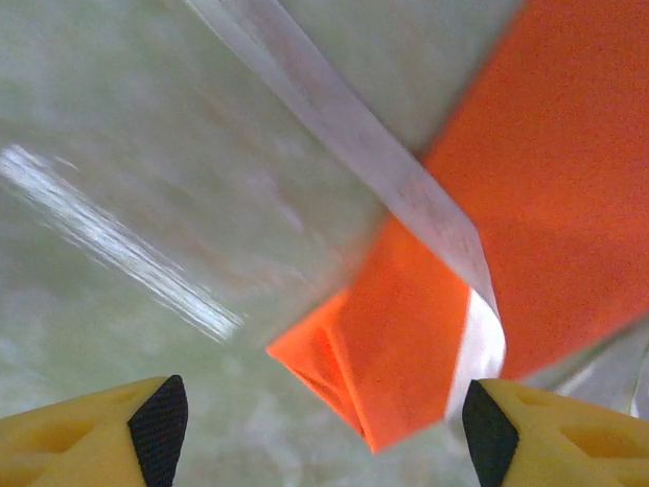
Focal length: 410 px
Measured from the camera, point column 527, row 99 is 0.20 metres away.
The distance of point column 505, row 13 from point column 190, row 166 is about 0.15 metres.
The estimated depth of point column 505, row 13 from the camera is 0.18 metres.
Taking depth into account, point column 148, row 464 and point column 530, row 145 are 0.21 metres apart.
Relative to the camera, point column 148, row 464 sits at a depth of 0.08 metres.
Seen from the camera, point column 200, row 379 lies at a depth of 0.23 metres.
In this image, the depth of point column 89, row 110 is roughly 0.15 metres.
